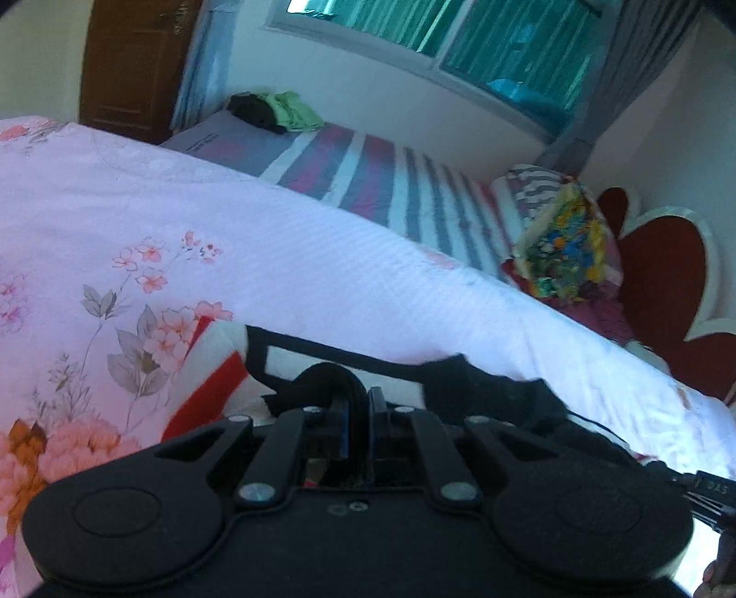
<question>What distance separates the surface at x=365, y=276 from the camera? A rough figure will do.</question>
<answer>Approx. 0.3 m.</answer>
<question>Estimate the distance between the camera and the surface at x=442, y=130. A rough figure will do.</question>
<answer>Approx. 1.5 m.</answer>
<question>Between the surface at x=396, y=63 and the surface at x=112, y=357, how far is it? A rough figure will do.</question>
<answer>Approx. 1.7 m.</answer>
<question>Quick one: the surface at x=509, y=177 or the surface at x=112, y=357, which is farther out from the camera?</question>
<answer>The surface at x=509, y=177.</answer>
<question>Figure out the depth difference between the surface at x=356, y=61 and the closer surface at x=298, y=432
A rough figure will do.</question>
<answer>Approx. 1.2 m.</answer>
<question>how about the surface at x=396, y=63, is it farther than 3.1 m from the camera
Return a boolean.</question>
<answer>False</answer>
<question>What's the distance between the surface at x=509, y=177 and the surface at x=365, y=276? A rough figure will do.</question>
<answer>Approx. 1.5 m.</answer>
